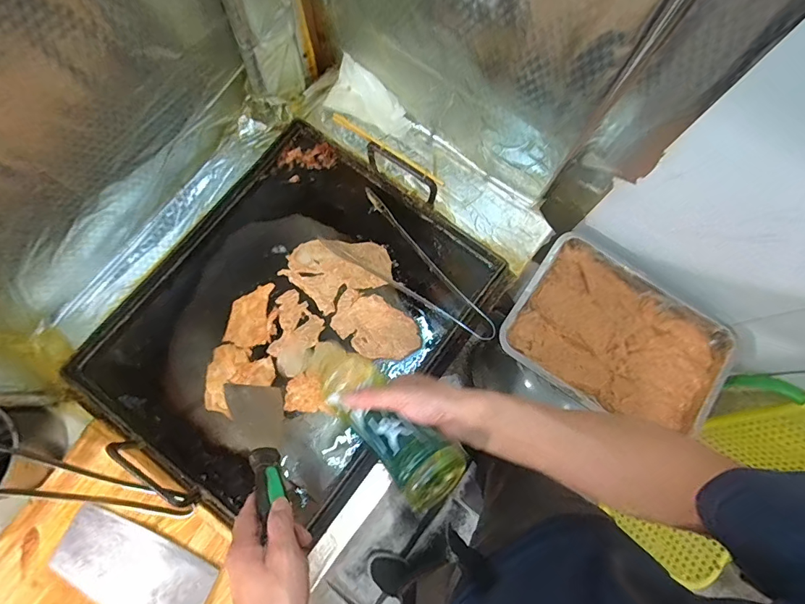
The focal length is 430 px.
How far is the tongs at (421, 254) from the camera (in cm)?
62.6
